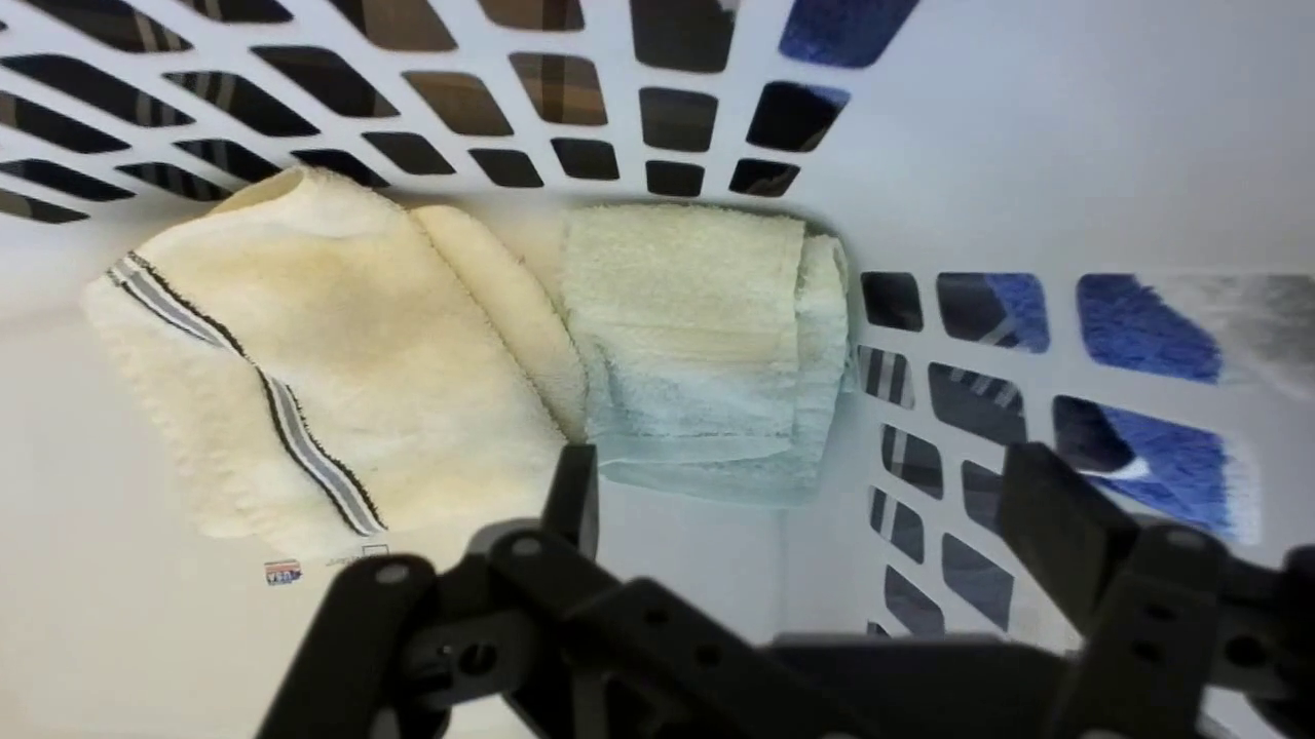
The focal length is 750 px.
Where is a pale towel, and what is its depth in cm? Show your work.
Pixel: (683, 328)
Opposite edges: (672, 490), (700, 205)
Span in the image = √((700 − 672)² + (490 − 205)²) = 286 px
True span ≈ 13.3 cm
Distance from the camera = focal length × true span / span in the image = 750 × 13.3 / 286 = 34.9 cm
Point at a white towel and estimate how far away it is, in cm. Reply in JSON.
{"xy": [380, 380], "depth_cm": 31.0}
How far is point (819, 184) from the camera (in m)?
0.271
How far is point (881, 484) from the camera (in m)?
0.323
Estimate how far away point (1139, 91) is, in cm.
13.5
